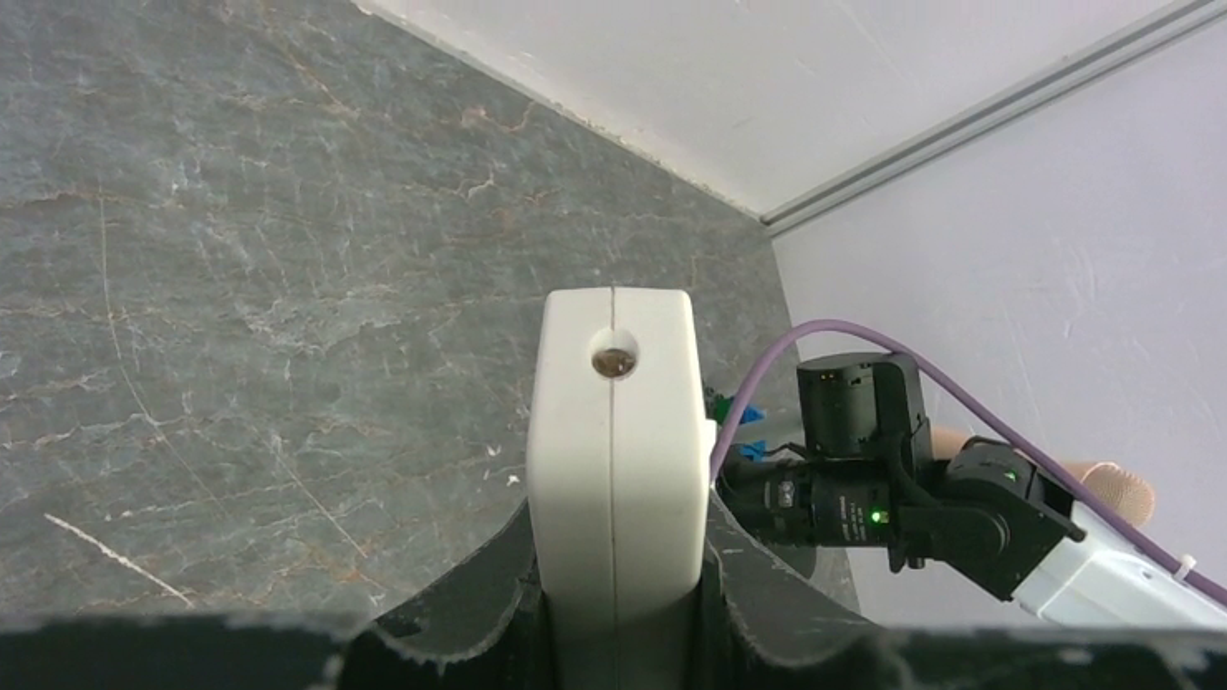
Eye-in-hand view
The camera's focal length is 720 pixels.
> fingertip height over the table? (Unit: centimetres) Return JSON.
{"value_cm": 27.8}
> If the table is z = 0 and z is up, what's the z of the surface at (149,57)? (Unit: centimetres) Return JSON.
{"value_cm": 0.0}
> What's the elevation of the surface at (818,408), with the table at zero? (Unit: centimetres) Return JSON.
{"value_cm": 19.8}
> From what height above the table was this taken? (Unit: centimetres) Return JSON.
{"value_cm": 37.5}
